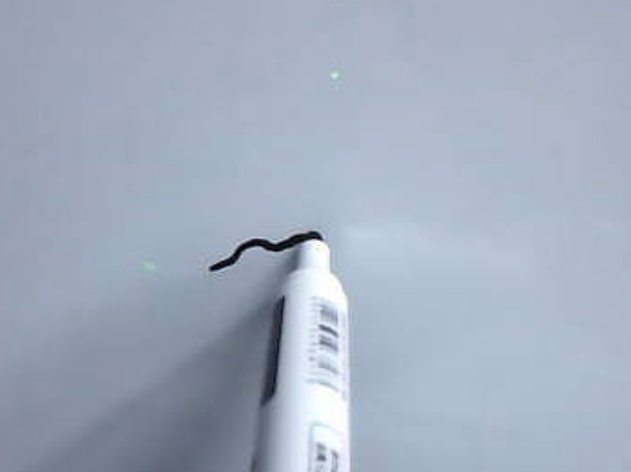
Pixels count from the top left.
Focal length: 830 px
Quick one: the stroke at x=258, y=243 or the surface at x=606, y=141, which is farther out from the camera? Format: JSON Answer: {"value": "stroke at x=258, y=243"}
Calculate the distance from the stroke at x=258, y=243 to the surface at x=126, y=301. (Unit: mm) A rough figure will do. Format: JSON Answer: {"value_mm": 38}
From this vantage point, how far off is the surface at x=602, y=461 (mm)? A rough figure will do. Format: JSON Answer: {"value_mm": 170}
How far into the scene is the surface at x=268, y=245, counting from the camera (mm)? A rough figure will do. Format: JSON Answer: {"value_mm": 186}
What depth does the camera see the surface at x=372, y=372 at (mm)? A rough figure will do. Format: JSON Answer: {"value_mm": 185}
